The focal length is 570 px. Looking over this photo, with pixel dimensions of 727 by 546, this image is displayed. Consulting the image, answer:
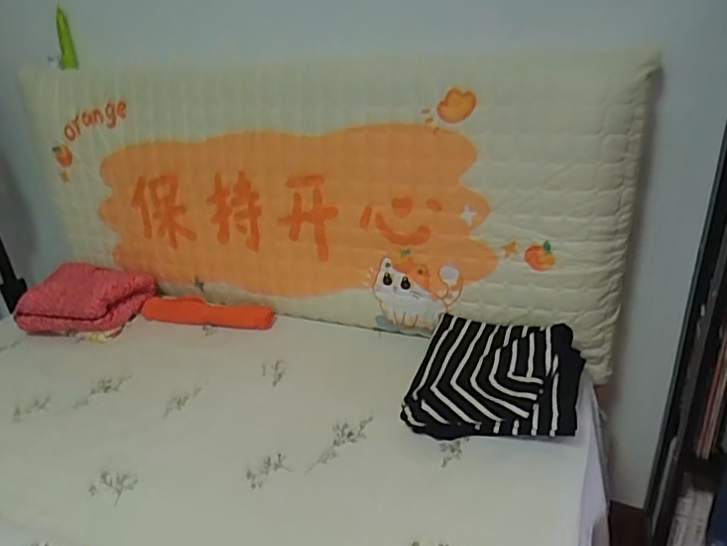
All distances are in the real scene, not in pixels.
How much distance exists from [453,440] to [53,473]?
0.73 meters

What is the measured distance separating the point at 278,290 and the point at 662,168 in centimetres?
88.5

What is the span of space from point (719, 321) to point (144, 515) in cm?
97.6

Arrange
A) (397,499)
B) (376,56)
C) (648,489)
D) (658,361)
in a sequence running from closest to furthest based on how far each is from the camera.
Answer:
1. (397,499)
2. (376,56)
3. (658,361)
4. (648,489)

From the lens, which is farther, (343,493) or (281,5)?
(281,5)

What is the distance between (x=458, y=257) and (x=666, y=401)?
0.61 metres

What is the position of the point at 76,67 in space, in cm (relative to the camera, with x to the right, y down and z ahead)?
(-76.1, -54.6, 151.1)

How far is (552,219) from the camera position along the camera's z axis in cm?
105.8

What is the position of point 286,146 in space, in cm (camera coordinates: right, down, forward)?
(-16.7, -27.4, 123.2)

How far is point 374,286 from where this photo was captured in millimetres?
1279

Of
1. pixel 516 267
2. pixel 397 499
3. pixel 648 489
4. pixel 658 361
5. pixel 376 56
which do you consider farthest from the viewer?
pixel 648 489

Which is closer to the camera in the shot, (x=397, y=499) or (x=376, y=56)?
(x=397, y=499)

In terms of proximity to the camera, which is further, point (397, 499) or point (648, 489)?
point (648, 489)

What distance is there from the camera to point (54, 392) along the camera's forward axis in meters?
1.25

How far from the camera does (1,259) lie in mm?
1861

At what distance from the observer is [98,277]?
149.0cm

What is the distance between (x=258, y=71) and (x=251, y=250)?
41.3 cm

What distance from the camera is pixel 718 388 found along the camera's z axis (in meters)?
1.00

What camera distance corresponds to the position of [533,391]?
3.194ft

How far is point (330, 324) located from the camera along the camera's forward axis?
1.36 metres

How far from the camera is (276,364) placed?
1271mm

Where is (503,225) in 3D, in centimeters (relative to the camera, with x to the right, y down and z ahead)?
(26.9, -9.0, 109.4)

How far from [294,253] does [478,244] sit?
1.438 feet
